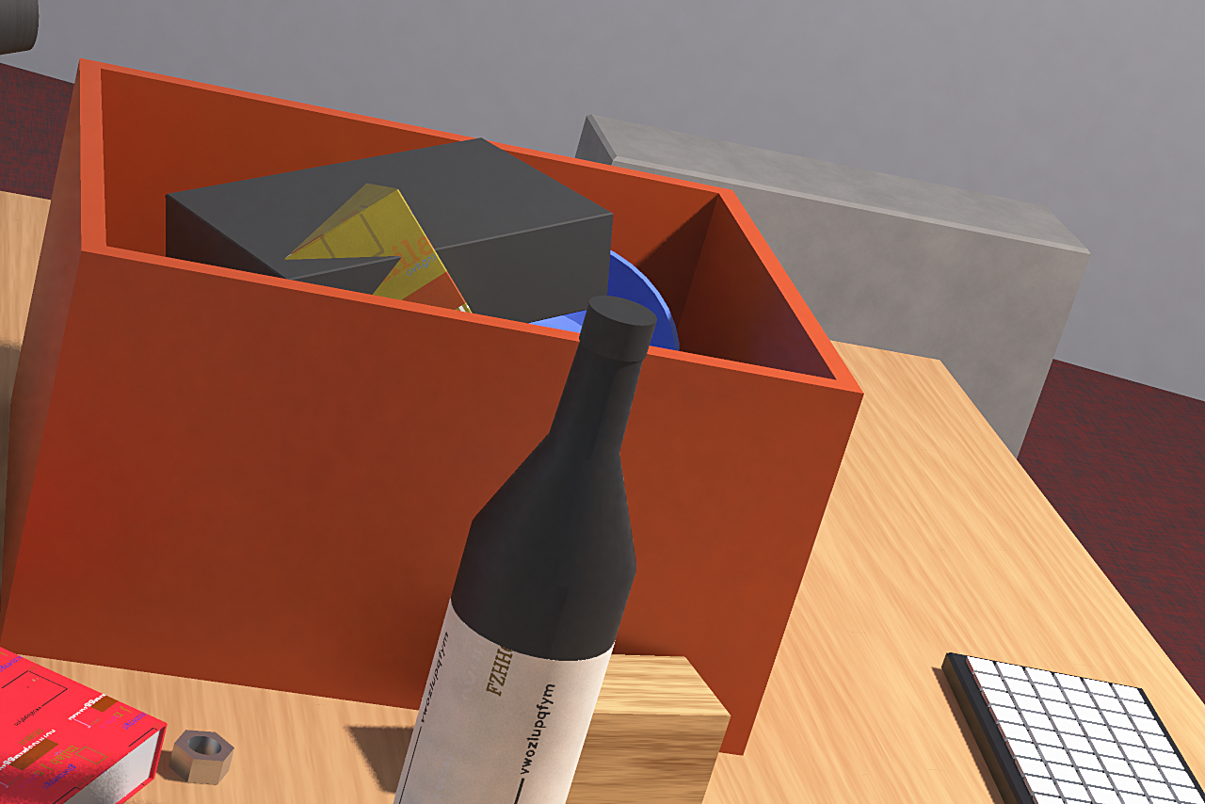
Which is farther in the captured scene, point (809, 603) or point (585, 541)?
point (809, 603)

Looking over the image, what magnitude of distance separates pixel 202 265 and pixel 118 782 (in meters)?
0.248

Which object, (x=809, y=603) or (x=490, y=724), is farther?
(x=809, y=603)

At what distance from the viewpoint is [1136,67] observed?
4.532 meters

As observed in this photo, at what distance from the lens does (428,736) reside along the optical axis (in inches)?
46.03

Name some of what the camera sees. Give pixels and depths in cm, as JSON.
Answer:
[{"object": "bottle", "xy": [538, 595], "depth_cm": 112.3}]

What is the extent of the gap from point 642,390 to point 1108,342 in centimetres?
351.8

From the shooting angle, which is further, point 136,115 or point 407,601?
point 136,115

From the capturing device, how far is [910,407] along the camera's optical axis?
199.0 centimetres

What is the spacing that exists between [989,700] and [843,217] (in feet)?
3.860

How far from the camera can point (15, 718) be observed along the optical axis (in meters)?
1.200

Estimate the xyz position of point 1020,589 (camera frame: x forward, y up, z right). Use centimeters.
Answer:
(172.8, -12.4, 27.6)

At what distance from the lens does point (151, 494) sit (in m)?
1.291

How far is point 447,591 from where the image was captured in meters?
1.344

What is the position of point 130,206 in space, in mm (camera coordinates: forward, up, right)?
(1528, 114, -276)

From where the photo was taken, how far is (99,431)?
1.272 metres

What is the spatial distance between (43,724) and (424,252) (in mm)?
315

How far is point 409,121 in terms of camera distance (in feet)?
15.268
